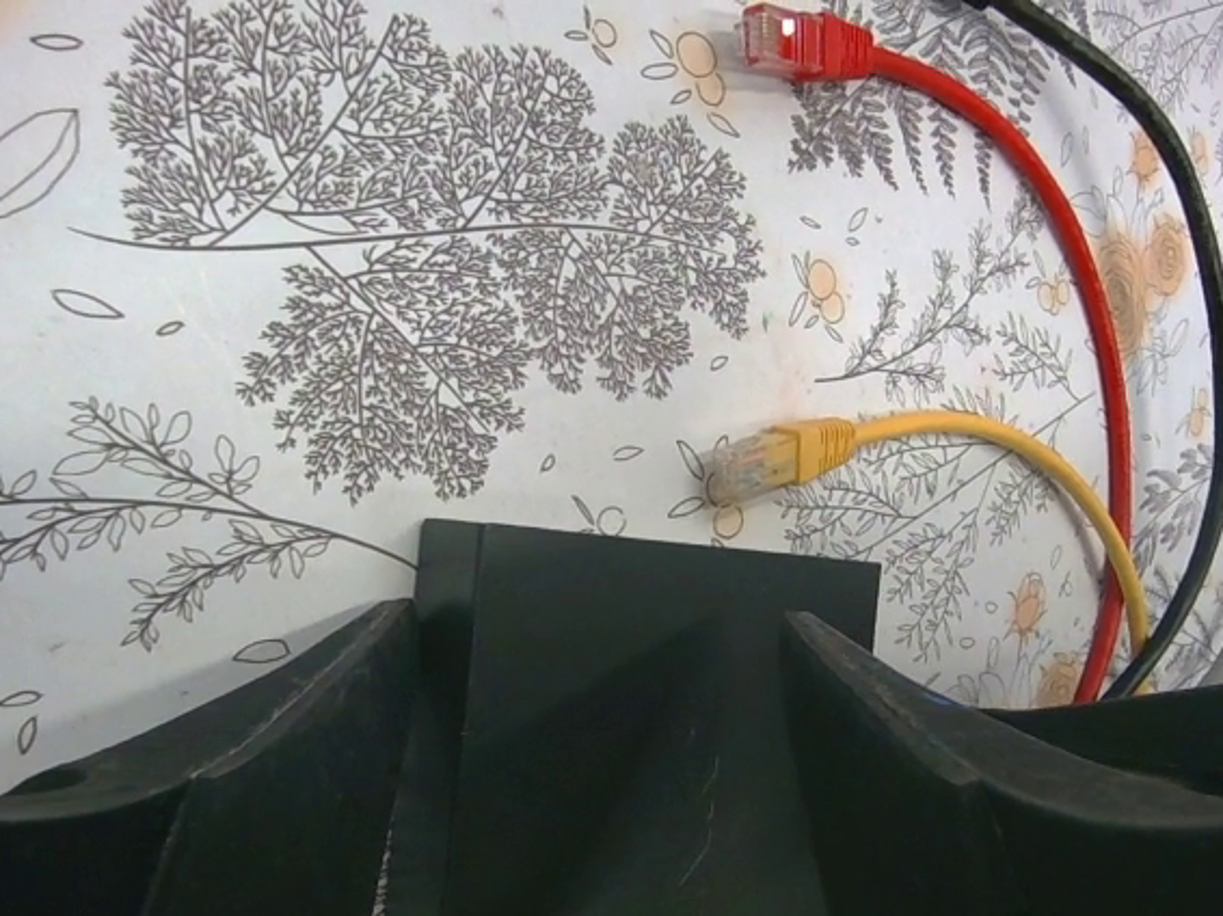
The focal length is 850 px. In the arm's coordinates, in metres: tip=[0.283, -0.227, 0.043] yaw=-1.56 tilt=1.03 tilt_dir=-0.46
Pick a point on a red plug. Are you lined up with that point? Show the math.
Red plug: at (794, 44)
Spot straight below the gripper: (599, 628)
Offset right in the picture ≈ 0.056 m
Offset up in the picture ≈ 0.125 m
Picture right, in the arm's axes = (cos(yaw), sin(yaw)) = (cos(-1.56), sin(-1.56)) = (0.011, -1.000)
Picture up, in the arm's axes = (-sin(yaw), cos(yaw)) = (1.000, 0.011)
Move = offset right × picture right + offset up × picture up = 0.056 × (0.011, -1.000) + 0.125 × (1.000, 0.011) = (0.126, -0.055) m
New position = tip + move = (0.283, -0.227) + (0.126, -0.055) = (0.409, -0.282) m
Length of the move = √(0.126² + (-0.055)²) = 0.137 m
Lined up (within 0.02 m)? 0.137 ≥ 0.02, so no
